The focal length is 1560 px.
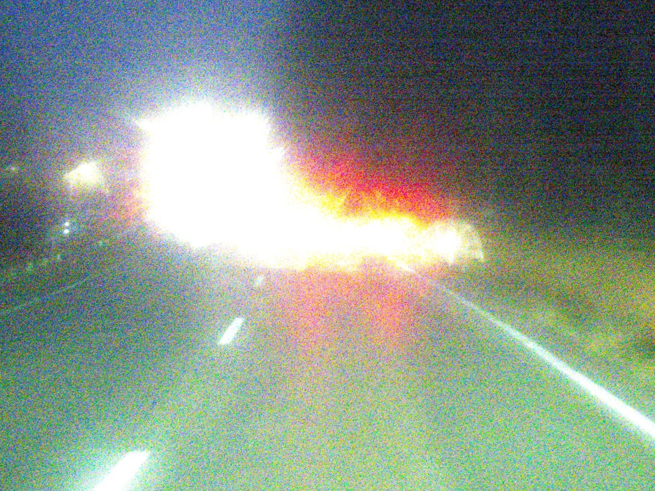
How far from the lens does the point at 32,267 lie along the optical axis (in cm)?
3080

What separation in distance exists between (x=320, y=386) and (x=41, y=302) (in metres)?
11.4

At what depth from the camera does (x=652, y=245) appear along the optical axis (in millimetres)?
30153

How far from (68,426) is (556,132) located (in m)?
40.3

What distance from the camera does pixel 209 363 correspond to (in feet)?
51.2

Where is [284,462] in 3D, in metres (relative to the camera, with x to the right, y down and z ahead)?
(-0.27, 1.33, 9.62)

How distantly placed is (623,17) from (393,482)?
34.1 meters

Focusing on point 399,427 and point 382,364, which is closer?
point 399,427

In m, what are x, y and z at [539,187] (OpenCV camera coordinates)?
(6.80, -1.84, 49.75)

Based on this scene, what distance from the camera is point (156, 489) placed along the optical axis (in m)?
8.58

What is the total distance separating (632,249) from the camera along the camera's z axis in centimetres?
2882

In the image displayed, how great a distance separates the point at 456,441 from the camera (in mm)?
10622

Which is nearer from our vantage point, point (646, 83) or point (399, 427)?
point (399, 427)

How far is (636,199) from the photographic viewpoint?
35.2 metres

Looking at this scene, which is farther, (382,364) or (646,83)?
(646,83)

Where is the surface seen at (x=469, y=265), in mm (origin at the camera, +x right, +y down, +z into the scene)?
(3393, 469, 37108)

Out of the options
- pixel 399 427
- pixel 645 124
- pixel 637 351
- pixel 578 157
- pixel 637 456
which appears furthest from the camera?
pixel 578 157

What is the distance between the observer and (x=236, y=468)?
9.42 meters

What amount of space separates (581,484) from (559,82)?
41716 millimetres

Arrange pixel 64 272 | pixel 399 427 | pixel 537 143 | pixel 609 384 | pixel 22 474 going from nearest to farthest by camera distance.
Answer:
pixel 22 474 → pixel 399 427 → pixel 609 384 → pixel 64 272 → pixel 537 143

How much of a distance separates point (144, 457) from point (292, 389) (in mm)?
3999

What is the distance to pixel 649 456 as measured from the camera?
32.3 ft

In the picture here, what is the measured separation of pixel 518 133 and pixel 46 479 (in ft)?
161
